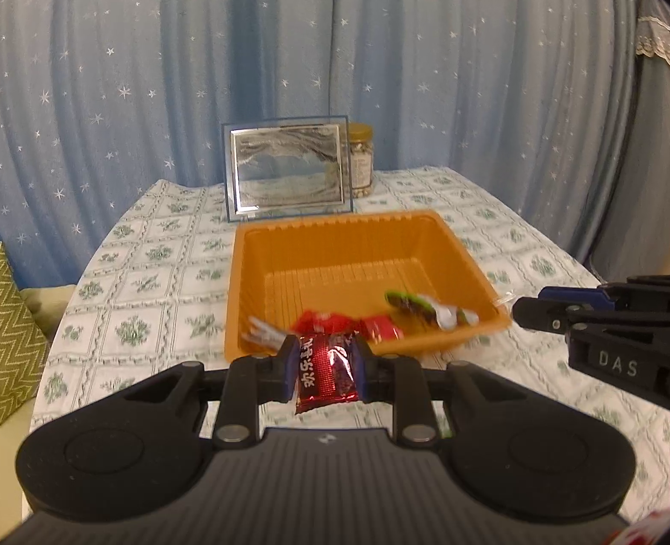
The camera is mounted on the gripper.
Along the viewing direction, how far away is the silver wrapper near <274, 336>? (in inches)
9.9 in
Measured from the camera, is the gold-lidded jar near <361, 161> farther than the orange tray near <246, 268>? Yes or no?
yes
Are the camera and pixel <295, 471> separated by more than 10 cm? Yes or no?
no
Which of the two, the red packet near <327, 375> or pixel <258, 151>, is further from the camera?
pixel <258, 151>
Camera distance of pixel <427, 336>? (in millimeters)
266 mm
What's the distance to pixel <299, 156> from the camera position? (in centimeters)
50.8 cm
